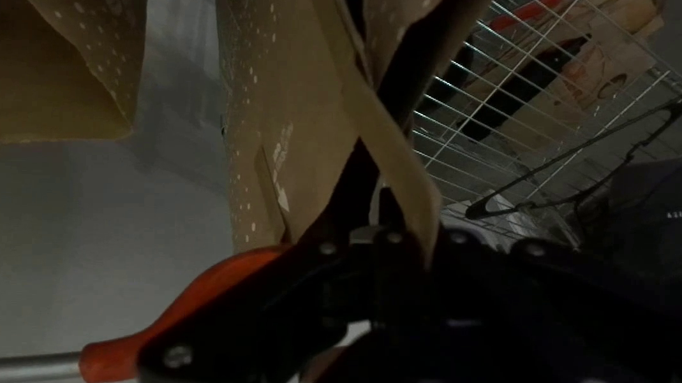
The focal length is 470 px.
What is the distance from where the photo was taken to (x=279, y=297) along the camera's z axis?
10.3 centimetres

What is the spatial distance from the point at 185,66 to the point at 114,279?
544mm

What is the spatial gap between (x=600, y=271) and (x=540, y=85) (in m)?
1.026

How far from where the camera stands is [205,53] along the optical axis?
102.4cm

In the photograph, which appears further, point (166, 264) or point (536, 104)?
point (536, 104)

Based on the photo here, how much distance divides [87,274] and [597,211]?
89.6 cm

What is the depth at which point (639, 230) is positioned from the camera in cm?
87.9

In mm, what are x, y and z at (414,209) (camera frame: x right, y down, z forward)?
(20, 5, 130)

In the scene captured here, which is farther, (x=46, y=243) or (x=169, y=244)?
(x=169, y=244)

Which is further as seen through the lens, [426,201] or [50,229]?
[50,229]

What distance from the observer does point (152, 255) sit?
0.584 metres

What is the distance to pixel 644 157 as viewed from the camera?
3.024 feet

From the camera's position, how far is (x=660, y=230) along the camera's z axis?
866 millimetres

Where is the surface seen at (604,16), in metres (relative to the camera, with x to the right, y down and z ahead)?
(0.522, -0.348, 0.943)

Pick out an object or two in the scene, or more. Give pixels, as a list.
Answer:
- black hanger (579, 152)

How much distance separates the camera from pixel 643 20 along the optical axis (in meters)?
1.008

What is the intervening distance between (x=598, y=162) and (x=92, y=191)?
2.994 ft

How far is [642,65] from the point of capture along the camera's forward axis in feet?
3.520
